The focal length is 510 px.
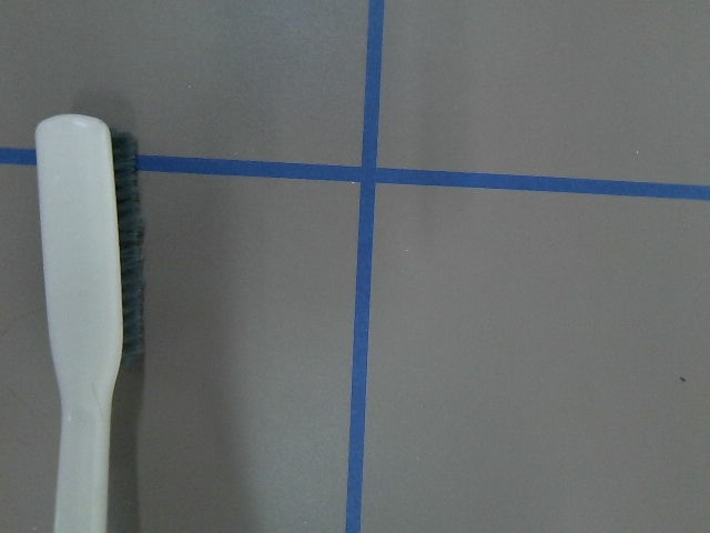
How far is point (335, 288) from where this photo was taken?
1.111ft

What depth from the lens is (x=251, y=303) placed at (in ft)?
1.09

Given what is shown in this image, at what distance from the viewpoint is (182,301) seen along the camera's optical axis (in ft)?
1.08

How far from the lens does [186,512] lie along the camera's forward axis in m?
0.34

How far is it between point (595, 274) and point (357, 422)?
0.19 m

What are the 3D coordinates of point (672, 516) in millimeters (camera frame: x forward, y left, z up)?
(369, -229, -182)

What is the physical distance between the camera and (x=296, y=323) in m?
0.34

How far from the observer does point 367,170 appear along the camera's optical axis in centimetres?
33.7

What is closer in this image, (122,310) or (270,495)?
(122,310)

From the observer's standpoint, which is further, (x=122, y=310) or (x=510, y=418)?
(x=510, y=418)

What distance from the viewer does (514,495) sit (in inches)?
14.03

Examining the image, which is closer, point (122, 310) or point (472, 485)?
point (122, 310)

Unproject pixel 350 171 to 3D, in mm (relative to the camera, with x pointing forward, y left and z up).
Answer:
(336, 4, 61)

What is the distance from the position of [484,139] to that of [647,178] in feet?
0.39

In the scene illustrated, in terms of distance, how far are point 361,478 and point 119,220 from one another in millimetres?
229

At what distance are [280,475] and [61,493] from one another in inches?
5.05

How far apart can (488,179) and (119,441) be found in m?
0.30

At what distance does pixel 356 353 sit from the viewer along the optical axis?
13.45 inches

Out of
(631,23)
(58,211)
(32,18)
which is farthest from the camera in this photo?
(631,23)

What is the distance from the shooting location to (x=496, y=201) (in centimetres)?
34.7

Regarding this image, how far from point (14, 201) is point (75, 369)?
119 mm

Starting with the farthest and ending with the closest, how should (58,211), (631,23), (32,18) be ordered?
(631,23), (32,18), (58,211)

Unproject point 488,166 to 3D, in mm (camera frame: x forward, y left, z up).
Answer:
(345, -89, 66)
